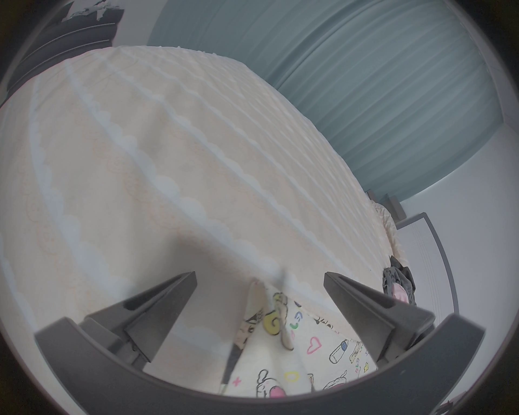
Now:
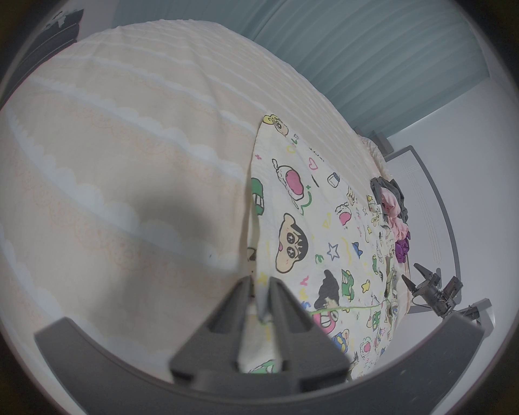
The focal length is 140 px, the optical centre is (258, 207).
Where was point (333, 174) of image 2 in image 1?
[341, 345]
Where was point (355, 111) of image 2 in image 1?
[371, 174]
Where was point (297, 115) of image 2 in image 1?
[313, 230]
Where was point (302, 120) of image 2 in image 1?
[319, 239]
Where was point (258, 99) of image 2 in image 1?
[251, 227]
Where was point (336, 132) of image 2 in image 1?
[355, 222]
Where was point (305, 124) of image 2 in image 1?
[322, 245]
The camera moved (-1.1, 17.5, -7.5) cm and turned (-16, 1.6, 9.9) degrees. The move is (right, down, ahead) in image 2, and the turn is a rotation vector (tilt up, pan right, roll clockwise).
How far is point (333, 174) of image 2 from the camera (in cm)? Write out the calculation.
Match in image 1: (341, 345)
Lens distortion: too large to triangulate
Depth by eye ~ 23.2 cm
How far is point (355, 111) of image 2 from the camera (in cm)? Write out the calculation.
Match in image 1: (371, 174)
Lens distortion: too large to triangulate
Depth by eye ~ 108.1 cm
